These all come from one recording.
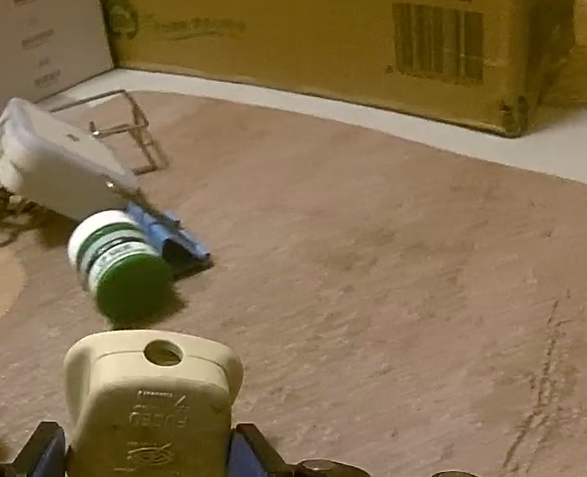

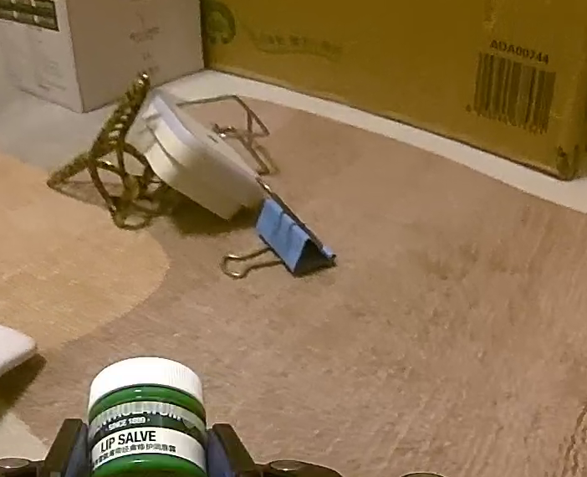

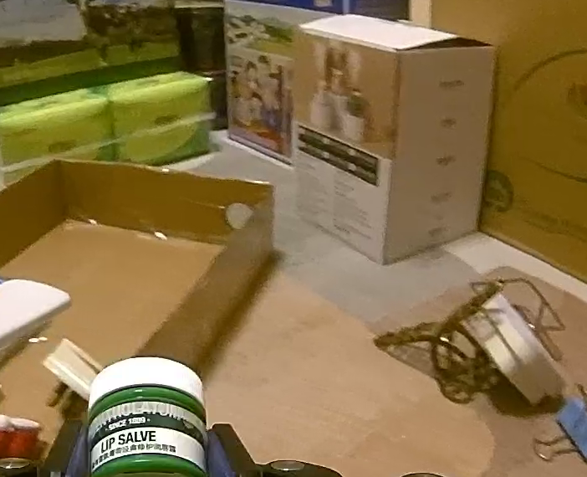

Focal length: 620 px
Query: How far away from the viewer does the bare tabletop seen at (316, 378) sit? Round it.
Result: 38 centimeters
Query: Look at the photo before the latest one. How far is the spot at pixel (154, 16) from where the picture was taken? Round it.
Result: 46 centimeters
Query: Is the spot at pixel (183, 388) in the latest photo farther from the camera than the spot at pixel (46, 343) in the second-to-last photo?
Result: Nope
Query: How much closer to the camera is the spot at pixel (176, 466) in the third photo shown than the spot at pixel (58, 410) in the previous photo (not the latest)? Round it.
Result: 10 centimeters
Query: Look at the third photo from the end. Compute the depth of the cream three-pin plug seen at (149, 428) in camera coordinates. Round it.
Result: 13 centimeters
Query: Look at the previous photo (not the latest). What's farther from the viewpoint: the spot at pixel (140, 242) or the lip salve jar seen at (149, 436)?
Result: The spot at pixel (140, 242)
